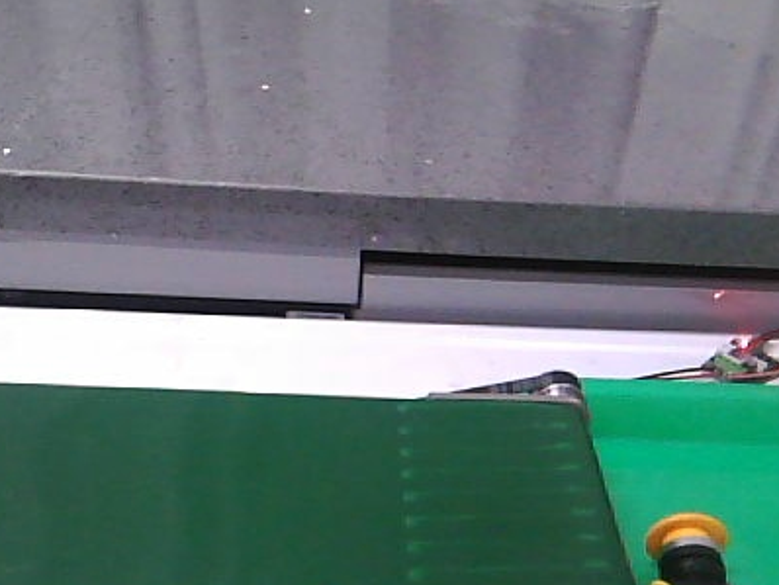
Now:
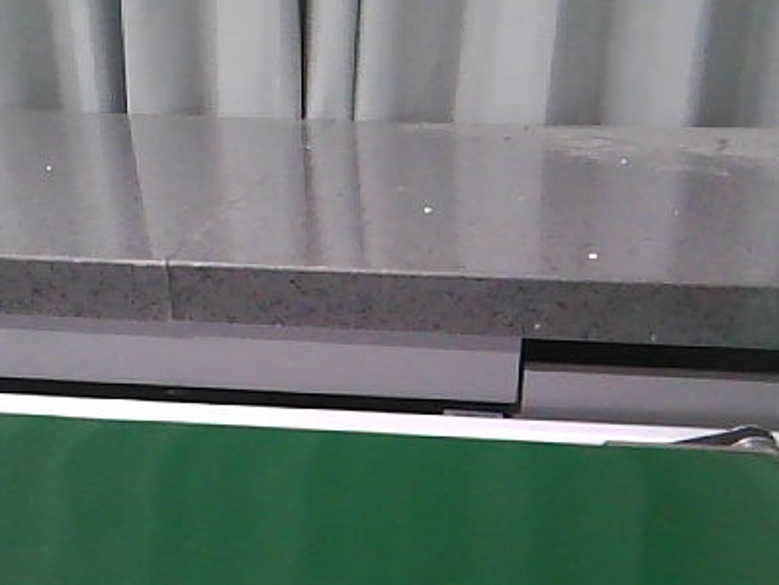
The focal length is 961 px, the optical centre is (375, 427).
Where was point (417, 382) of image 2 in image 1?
[260, 286]
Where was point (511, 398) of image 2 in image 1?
[352, 299]
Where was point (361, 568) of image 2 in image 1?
[204, 555]
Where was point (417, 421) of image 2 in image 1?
[263, 335]
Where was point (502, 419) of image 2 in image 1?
[343, 322]
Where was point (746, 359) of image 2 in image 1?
[568, 263]
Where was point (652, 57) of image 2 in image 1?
out of view
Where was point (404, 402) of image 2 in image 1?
[247, 303]
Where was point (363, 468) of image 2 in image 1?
[204, 434]
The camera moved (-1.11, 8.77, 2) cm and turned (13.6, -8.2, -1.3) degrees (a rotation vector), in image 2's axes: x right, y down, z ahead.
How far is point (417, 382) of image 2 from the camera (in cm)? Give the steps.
In image 1: (260, 286)
Lens distortion: small
Corrected for the turn = (260, 286) rotated by (-13.6, 8.2, 1.3) degrees = (400, 515)
Shift in y = 515 - 382 = 133 px
Pixels from centre = 515 - 427 = 88 px
Depth = (focal length × move down - pixels from centre × move ahead) / shift = (961 × 8.77 - 88 × 2) / 133 = (8427.97 - 176) / 133 = 8251.97 / 133 = 62.0 cm
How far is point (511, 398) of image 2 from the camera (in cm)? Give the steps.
In image 1: (352, 299)
Lens distortion: small
Corrected for the turn = (352, 299) rotated by (-13.6, 8.2, 1.3) degrees = (491, 530)
Shift in y = 530 - 398 = 132 px
Pixels from centre = 530 - 427 = 103 px
Depth = (focal length × move down - pixels from centre × move ahead) / shift = (961 × 8.77 - 103 × 2) / 132 = (8427.97 - 206) / 132 = 8221.97 / 132 = 62.3 cm
